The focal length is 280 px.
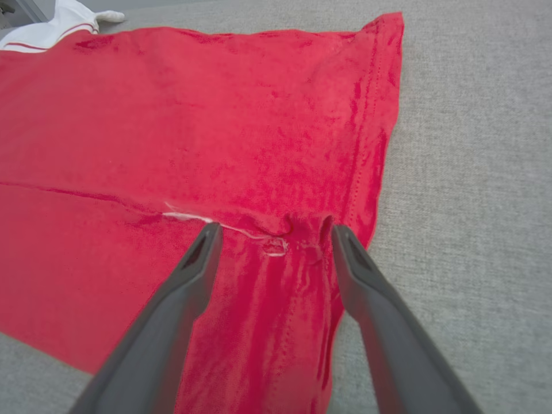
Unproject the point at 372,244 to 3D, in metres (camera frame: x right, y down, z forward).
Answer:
(0.043, 0.017, 0.128)

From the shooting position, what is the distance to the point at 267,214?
0.139 metres

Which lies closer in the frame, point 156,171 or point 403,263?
point 403,263

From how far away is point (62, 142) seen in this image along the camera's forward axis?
18.9 cm

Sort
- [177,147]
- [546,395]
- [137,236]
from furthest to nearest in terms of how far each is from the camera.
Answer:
[177,147] > [137,236] > [546,395]

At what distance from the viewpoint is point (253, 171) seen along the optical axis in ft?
0.502

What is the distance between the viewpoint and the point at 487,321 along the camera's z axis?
0.358ft

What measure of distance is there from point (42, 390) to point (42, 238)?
78mm

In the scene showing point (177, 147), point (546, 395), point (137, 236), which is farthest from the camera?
point (177, 147)

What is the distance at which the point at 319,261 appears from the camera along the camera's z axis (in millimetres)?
123

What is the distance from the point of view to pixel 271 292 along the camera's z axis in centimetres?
12.1

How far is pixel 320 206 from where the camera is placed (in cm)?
13.7

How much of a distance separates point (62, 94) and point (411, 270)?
277 mm

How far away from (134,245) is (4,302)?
0.078m

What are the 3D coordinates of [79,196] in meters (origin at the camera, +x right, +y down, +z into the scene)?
(-0.117, -0.006, 0.161)

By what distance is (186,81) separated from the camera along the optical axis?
0.194m

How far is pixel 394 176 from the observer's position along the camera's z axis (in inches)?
5.62

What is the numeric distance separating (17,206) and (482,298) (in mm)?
251

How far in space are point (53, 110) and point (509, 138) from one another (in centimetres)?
30.4

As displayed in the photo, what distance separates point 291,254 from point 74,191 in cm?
13.7

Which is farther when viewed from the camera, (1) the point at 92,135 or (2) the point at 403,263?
(1) the point at 92,135

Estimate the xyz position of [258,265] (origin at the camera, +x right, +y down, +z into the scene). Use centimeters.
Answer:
(-0.8, 2.6, 12.7)

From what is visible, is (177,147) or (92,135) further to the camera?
(92,135)
